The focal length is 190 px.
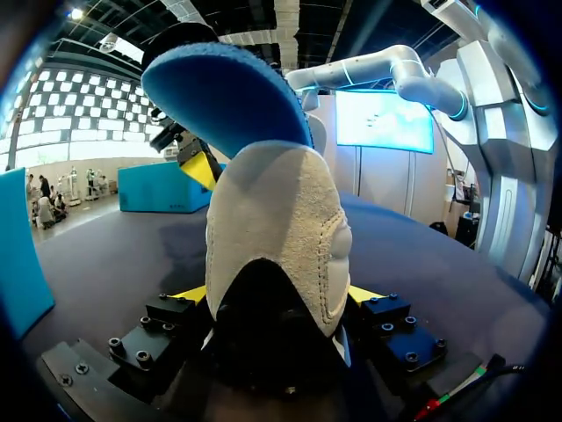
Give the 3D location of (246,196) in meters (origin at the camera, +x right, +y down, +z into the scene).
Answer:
(-0.012, -0.007, 0.067)

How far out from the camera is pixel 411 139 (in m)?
1.34

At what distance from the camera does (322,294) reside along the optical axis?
0.217 ft

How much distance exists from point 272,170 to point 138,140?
7186 millimetres

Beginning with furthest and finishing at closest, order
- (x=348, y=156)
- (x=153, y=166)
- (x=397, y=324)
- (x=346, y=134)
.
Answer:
(x=348, y=156)
(x=346, y=134)
(x=153, y=166)
(x=397, y=324)

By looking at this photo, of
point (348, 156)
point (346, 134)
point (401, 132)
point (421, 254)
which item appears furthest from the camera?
point (348, 156)

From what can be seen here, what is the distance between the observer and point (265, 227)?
0.07m

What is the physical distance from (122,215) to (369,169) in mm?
2408

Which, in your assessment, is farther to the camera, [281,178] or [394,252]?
[394,252]

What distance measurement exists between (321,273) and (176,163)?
481 mm

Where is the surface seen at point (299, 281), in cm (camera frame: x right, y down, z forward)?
(0.7, 2.4, 6.4)

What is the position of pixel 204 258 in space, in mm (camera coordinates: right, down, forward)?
(-100, 56, 228)

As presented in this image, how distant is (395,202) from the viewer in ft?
7.13

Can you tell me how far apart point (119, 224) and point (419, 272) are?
0.59 metres

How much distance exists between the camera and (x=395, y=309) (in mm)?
64

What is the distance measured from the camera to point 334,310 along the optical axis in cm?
6.9

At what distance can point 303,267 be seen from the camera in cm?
6.5

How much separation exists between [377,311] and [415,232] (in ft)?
1.27

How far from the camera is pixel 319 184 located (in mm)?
67

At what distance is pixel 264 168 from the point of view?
6.6cm

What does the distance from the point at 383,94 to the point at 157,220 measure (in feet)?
6.85

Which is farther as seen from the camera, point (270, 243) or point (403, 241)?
point (403, 241)

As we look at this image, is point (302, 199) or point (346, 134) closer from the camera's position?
point (302, 199)
